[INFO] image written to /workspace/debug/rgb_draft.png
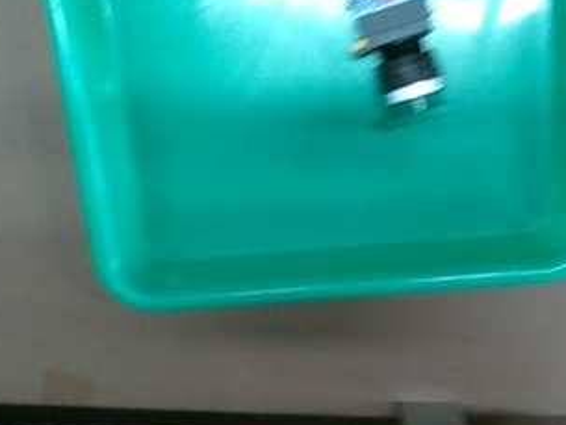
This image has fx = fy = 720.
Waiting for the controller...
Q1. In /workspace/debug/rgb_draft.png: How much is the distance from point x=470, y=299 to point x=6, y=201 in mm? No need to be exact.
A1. 249 mm

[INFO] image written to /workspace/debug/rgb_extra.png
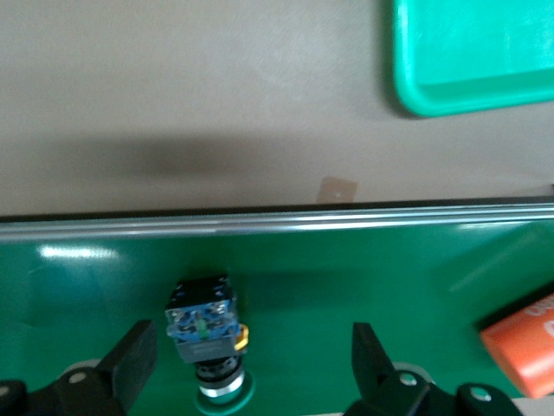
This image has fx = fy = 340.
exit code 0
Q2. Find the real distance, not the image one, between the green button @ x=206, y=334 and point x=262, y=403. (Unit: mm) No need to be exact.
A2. 85 mm

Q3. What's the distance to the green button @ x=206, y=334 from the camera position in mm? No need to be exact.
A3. 195 mm

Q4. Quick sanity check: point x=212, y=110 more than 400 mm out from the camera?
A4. No

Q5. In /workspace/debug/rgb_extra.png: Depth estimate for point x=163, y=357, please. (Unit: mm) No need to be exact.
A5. 221 mm

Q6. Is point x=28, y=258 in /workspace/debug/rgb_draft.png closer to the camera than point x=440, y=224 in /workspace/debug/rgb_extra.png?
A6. No

